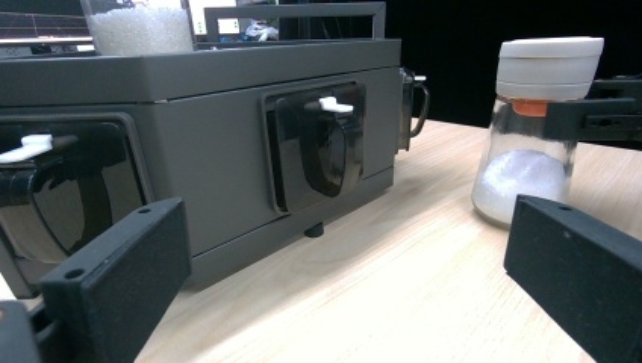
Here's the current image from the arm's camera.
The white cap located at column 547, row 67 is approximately 3.5cm in width.
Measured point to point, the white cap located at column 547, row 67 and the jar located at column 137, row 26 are 23.8cm apart.
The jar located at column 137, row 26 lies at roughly 17.9cm from the camera.
